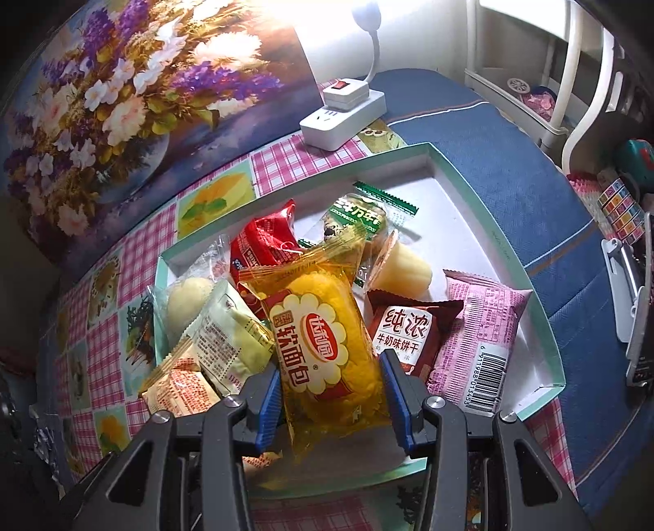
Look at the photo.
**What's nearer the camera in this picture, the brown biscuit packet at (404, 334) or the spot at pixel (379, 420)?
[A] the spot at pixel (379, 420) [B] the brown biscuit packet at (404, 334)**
A

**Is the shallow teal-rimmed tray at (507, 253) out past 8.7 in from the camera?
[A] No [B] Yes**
A

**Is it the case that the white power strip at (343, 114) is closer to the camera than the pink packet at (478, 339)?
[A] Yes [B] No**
B

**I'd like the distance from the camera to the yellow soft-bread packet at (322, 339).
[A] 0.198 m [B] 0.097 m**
B

